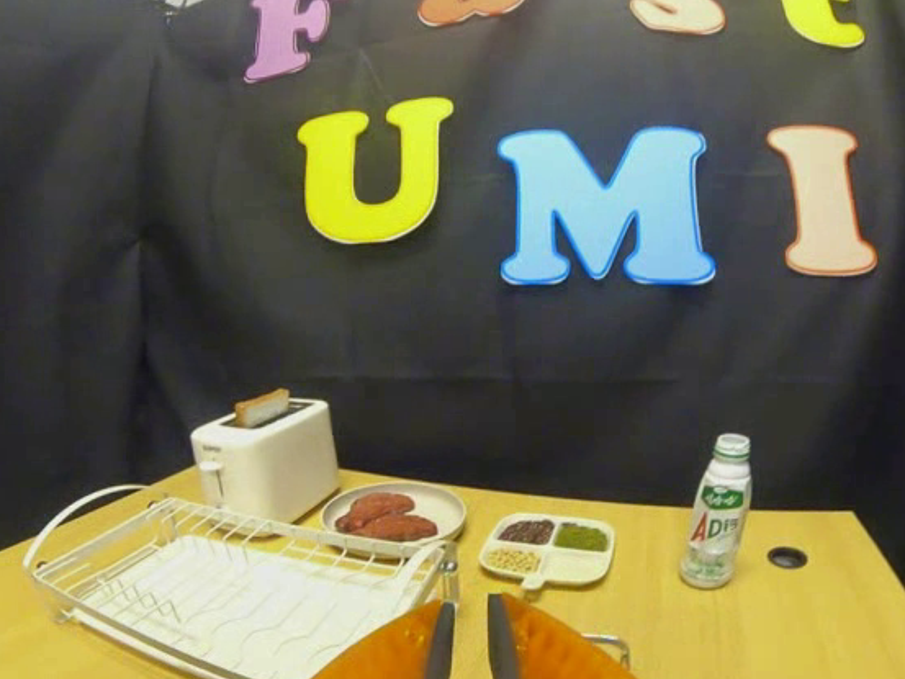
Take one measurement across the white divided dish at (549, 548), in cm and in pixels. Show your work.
Real span ≈ 16.1 cm
Edge pixels: (481, 552), (614, 552)
Apparent span = 614 - 481 = 133 px
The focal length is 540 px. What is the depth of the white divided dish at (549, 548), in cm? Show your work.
Depth = focal length · real span / apparent span = 540 · 16.1 / 133 = 65.4 cm
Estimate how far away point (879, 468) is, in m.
0.73
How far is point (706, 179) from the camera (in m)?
0.73
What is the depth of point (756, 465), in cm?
80.3
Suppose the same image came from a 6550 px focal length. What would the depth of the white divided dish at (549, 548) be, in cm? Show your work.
Depth = focal length · real span / apparent span = 6550 · 16.1 / 133 = 792.9 cm
